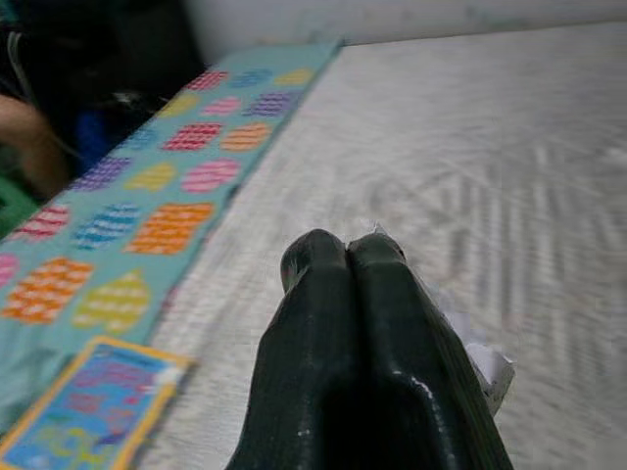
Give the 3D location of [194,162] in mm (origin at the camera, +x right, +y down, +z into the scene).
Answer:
(-272, -172, 925)

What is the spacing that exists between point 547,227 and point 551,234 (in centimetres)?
1.4

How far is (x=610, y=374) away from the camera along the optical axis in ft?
1.356

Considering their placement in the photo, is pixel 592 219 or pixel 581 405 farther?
pixel 592 219

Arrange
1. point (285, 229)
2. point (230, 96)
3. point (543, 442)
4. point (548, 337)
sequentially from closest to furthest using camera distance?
point (543, 442) → point (548, 337) → point (285, 229) → point (230, 96)

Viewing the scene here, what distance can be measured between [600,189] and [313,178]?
477 millimetres

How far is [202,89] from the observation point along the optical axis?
1249mm

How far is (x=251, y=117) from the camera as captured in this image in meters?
1.033

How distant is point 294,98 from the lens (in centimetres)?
107.2

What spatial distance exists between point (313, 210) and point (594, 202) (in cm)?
43.6

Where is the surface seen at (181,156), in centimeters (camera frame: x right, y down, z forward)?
(-31.2, -19.2, 95.7)

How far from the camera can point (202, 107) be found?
1149 mm

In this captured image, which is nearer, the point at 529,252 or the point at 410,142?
the point at 529,252

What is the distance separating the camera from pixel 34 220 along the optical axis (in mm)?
877

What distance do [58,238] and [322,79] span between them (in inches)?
30.77

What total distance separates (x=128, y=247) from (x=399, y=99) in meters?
0.687

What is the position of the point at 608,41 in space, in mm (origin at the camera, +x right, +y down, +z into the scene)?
(721, -475, 966)

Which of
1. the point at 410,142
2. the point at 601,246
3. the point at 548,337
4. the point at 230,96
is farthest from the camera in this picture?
the point at 230,96

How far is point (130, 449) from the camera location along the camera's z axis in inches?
17.87

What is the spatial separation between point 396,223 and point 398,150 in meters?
0.223

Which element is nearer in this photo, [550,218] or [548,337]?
[548,337]

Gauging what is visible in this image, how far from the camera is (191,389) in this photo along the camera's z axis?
0.504 meters

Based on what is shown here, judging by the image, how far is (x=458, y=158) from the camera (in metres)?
0.743
